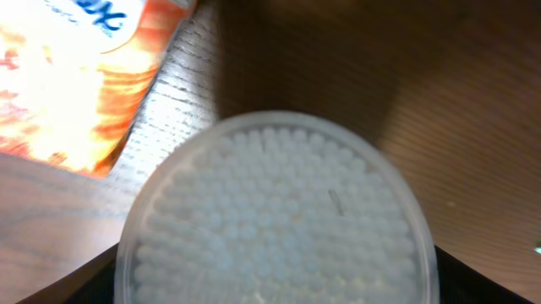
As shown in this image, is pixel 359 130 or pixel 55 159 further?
pixel 359 130

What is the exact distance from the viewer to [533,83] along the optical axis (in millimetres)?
130

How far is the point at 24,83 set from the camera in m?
0.076

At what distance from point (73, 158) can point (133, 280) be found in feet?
0.177

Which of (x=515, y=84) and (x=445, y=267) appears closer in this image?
(x=445, y=267)

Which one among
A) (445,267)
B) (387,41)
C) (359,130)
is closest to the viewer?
(445,267)

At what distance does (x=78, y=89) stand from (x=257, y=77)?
0.064m

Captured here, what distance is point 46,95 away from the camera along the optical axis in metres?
0.079

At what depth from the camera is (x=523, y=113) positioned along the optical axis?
0.463 feet

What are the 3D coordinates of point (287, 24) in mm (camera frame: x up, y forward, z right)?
(48, 103, 8)

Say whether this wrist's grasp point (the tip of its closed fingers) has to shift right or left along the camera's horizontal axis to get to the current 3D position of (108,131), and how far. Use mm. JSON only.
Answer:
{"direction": "left", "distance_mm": 54}

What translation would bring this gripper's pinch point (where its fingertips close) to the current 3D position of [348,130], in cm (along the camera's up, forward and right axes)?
(4.5, 4.2, 4.0)

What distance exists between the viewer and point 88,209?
0.154m

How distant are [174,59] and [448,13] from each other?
0.357ft

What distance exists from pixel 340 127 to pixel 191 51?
76 mm

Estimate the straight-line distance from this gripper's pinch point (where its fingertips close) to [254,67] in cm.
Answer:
7.1

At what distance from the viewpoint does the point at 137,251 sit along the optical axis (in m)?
0.074

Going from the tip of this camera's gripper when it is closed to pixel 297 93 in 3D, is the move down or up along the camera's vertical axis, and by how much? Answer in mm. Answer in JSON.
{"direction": "up", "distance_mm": 60}

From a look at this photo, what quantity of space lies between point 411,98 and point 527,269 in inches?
10.44

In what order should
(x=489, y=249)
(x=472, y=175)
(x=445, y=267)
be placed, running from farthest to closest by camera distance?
(x=489, y=249) → (x=472, y=175) → (x=445, y=267)

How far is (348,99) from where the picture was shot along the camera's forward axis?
4.96 inches

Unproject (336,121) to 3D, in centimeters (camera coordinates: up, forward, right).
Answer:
(1.4, 13.3, 3.3)

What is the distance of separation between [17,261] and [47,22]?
183 mm

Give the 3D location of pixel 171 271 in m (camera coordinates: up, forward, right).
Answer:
(-0.032, 0.073, -0.026)

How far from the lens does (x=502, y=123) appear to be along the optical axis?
144 mm

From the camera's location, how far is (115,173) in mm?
140

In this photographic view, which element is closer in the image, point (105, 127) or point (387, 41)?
point (105, 127)
